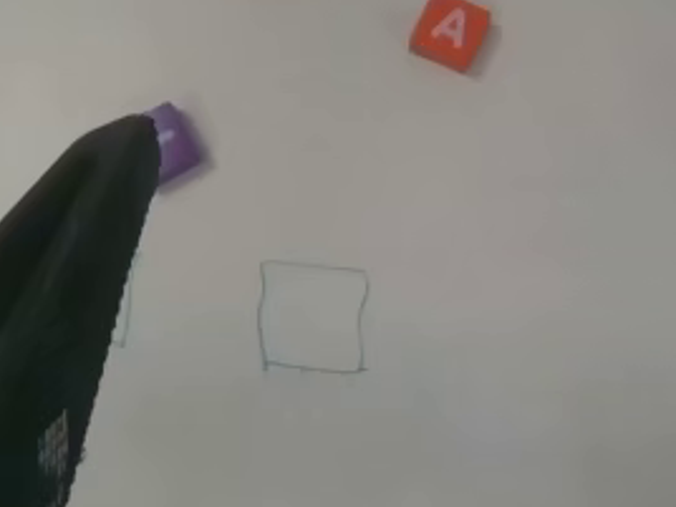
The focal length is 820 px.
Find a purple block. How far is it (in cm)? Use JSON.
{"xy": [180, 147], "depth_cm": 38.0}
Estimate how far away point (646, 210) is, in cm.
38.8
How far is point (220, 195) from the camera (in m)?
0.391
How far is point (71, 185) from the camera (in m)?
0.114
